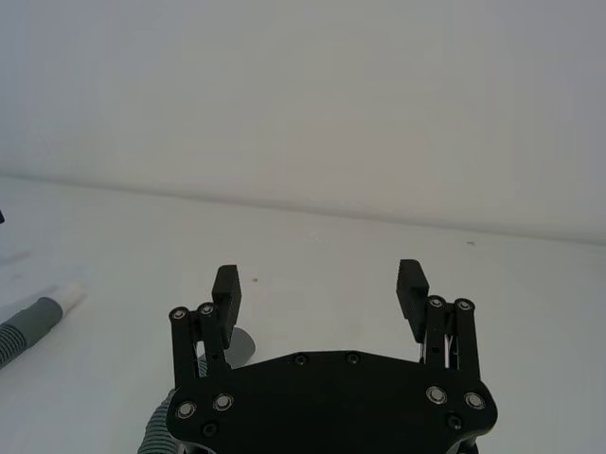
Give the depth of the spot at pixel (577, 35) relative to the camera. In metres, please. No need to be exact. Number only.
0.38
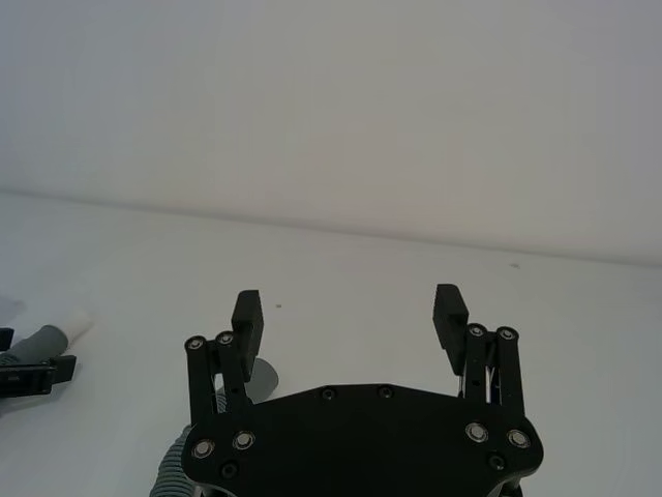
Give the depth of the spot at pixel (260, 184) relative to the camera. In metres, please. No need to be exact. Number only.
0.52
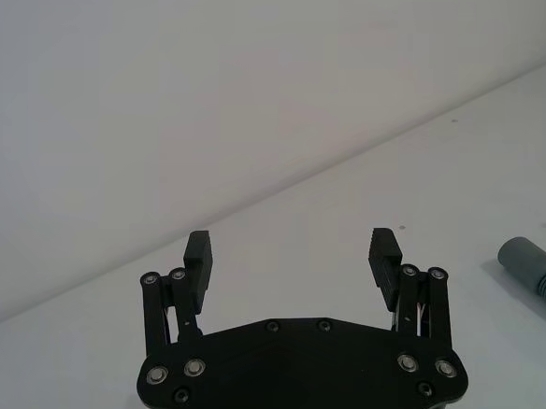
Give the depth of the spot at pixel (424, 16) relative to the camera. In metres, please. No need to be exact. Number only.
0.45
